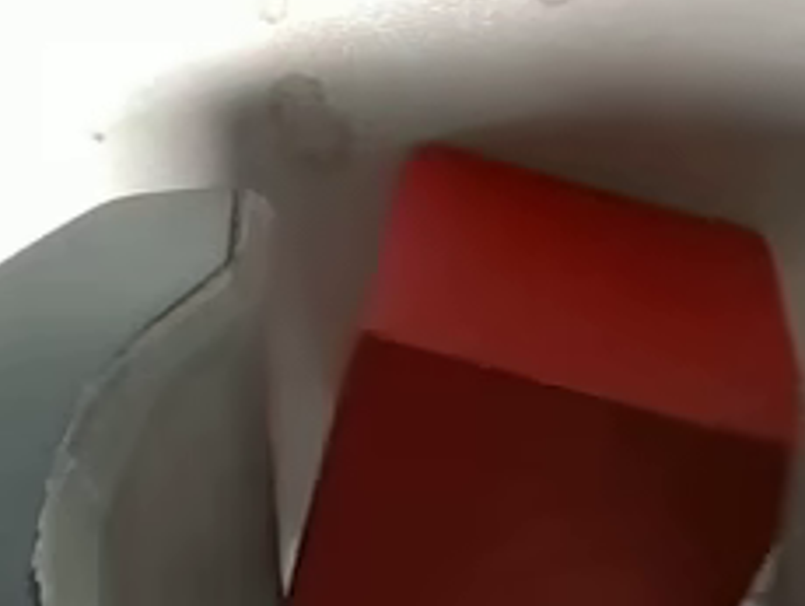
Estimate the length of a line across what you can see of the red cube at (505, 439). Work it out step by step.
Physical size: about 3.7 cm
Opposite edges: (339, 396), (779, 512)
Size in pixels = sqrt((779 - 339)^2 + (512 - 396)^2) = 455 px
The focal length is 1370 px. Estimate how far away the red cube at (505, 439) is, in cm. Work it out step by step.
Depth = focal length * physical size / size in pixels = 1370 * 3.7 / 455 = 11.1 cm
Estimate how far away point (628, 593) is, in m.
0.12
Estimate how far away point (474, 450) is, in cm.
11.5
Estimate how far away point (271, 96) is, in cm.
14.7
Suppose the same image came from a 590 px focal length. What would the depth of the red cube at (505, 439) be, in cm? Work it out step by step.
Depth = focal length * physical size / size in pixels = 590 * 3.7 / 455 = 4.8 cm
